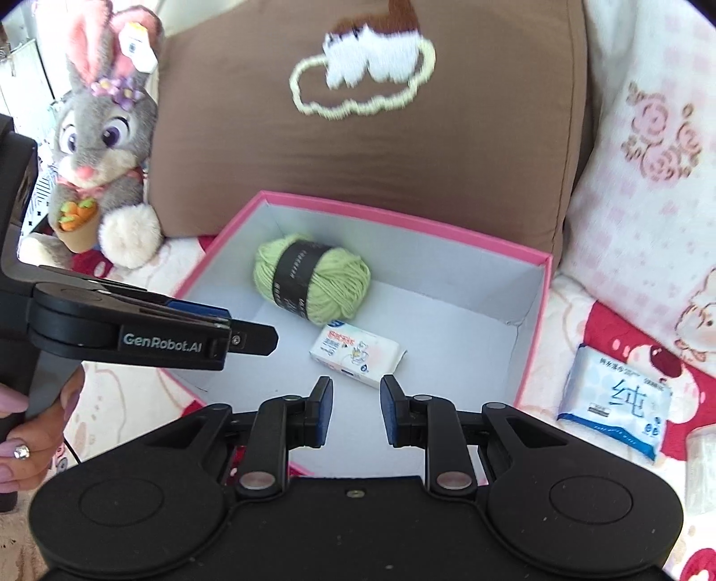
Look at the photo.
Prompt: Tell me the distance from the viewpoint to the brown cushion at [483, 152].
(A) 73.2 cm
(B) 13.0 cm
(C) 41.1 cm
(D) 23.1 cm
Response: D

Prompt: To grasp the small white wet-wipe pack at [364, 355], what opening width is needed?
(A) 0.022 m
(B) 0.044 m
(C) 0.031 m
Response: B

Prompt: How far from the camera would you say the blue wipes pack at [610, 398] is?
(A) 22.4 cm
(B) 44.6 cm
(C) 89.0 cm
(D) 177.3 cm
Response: A

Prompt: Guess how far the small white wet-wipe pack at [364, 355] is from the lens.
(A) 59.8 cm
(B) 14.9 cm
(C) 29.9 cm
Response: C

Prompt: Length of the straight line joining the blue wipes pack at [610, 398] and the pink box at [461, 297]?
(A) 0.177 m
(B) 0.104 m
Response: A

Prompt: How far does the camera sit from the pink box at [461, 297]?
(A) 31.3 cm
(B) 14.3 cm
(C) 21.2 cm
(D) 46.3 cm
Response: A

